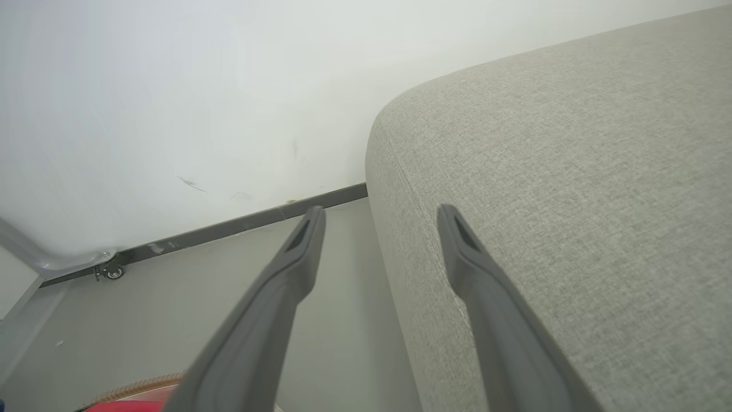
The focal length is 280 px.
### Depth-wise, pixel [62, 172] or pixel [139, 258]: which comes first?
pixel [62, 172]

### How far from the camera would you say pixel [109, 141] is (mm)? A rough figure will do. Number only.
596

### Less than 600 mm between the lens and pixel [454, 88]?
yep

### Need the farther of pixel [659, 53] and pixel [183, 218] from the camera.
pixel [183, 218]

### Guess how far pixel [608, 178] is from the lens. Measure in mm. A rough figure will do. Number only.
155

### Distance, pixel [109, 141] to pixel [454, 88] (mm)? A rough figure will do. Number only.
713

